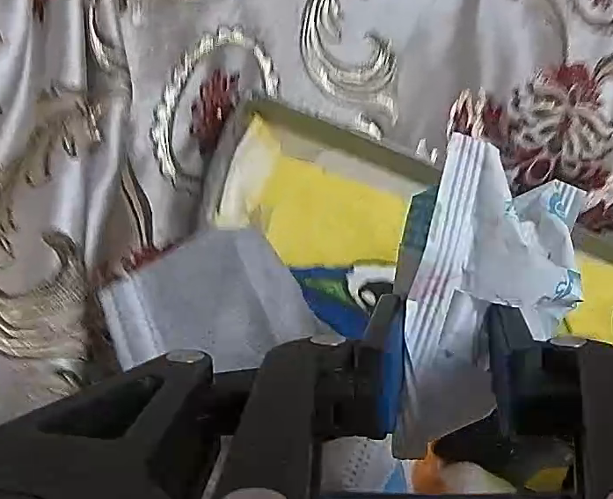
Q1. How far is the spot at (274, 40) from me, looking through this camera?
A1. about 32.1 cm

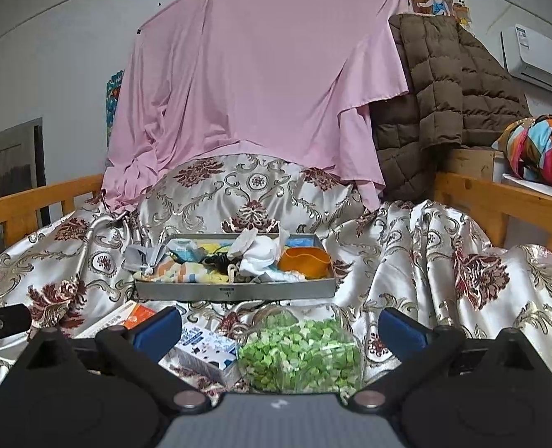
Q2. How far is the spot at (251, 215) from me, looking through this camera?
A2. about 79.1 cm

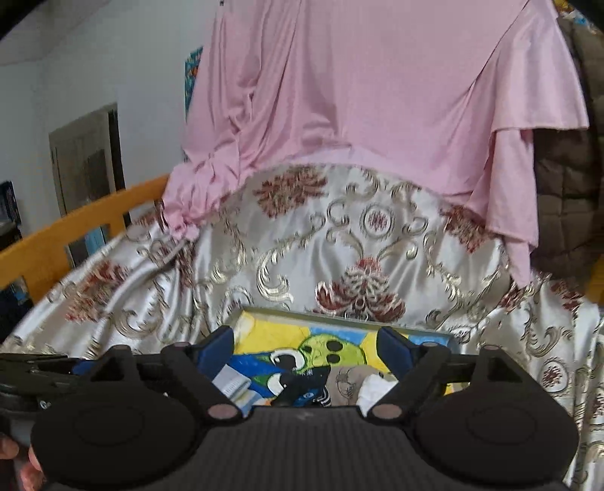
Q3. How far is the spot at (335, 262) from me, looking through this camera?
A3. about 47.3 cm

